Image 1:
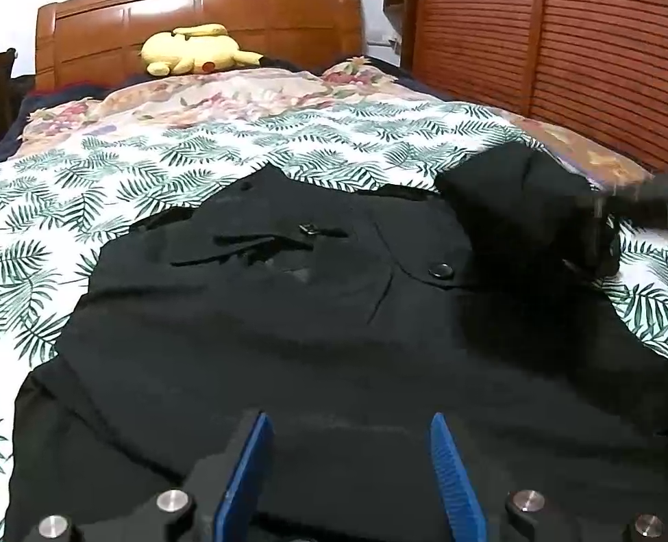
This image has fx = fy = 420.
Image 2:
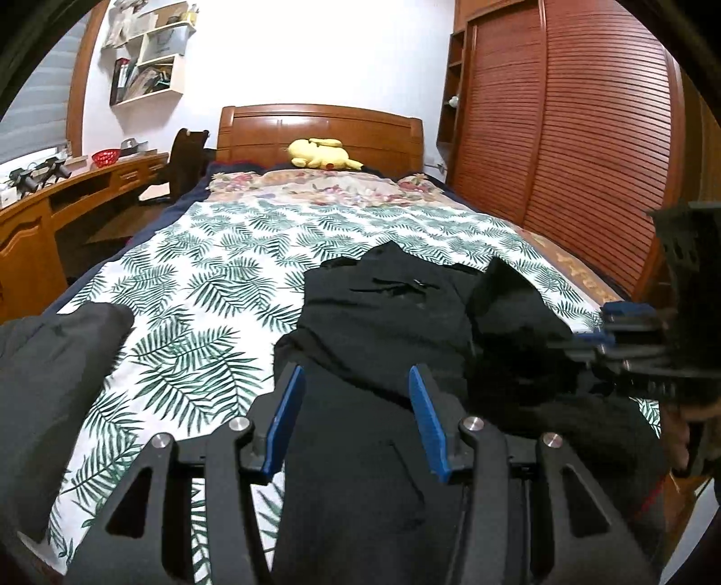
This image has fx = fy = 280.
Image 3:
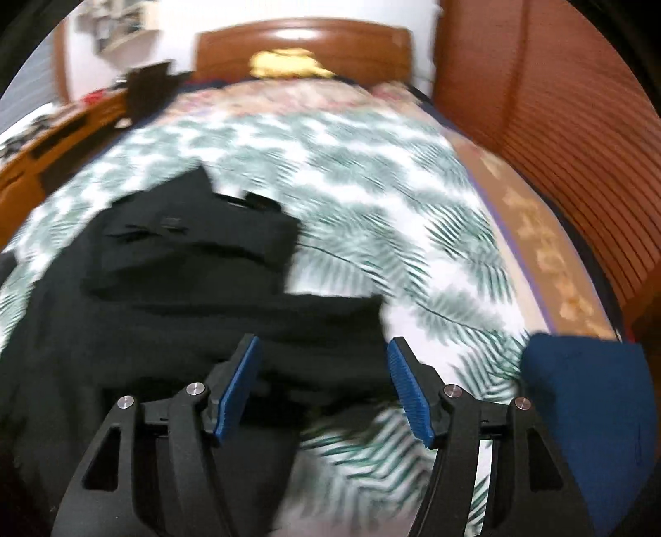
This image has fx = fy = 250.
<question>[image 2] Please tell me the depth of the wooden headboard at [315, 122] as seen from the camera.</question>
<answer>61.3 in.</answer>
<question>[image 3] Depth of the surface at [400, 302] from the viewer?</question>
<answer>10.1 in.</answer>
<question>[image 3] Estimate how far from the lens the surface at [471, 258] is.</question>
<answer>11.2 in.</answer>
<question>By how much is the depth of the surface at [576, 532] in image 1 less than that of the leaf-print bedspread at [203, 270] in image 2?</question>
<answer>16.6 in.</answer>
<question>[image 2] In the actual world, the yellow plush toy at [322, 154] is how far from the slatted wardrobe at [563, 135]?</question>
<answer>51.3 in.</answer>
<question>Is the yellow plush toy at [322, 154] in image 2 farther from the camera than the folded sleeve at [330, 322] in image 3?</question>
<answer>Yes.</answer>
